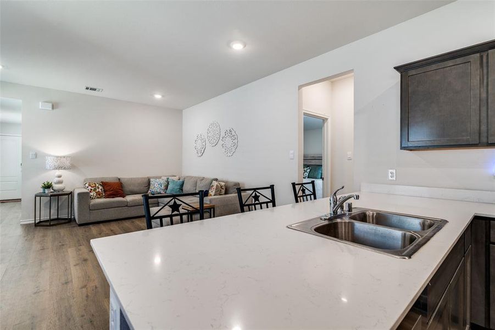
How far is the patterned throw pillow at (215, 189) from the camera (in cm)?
425.0
